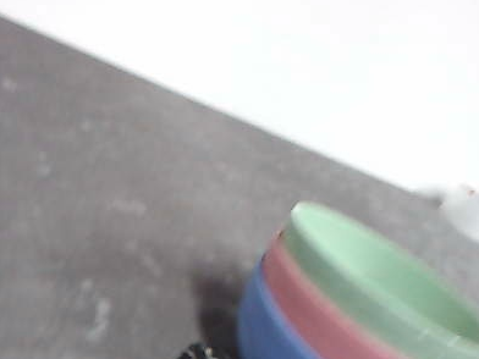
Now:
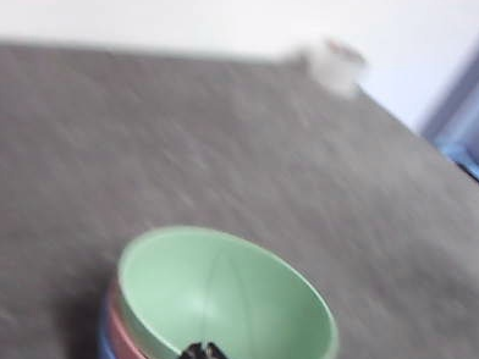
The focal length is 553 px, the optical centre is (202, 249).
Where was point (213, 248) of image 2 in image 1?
[371, 250]
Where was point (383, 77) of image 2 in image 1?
out of view
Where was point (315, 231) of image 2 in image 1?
hidden
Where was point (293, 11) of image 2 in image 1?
[440, 150]
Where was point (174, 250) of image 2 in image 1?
[334, 238]
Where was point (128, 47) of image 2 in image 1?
[284, 136]
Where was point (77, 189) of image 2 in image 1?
[227, 206]
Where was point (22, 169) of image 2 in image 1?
[184, 175]
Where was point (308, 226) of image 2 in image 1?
hidden
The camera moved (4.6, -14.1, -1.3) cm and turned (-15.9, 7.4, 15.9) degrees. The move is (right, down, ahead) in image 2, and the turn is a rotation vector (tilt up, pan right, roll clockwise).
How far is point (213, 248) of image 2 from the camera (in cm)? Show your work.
In image 1: (371, 250)
Lens distortion: small
Corrected for the turn = (371, 250) rotated by (15.9, -7.4, -15.9) degrees = (274, 58)
Parallax in y = 58 − 248 = -190 px
Pixels from centre = 58 − 249 = -191 px
Depth = (focal length × move down − pixels from centre × move ahead) / parallax = (553 × (-14.1) − (-191) × (-1.3)) / (-190) = (-7797.3 − 248.3) / (-190) = -8045.6 / (-190) = 42.3 cm
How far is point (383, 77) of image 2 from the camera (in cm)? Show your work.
In image 1: out of view, so can't triangulate
Depth by eye ≈ 135.7 cm
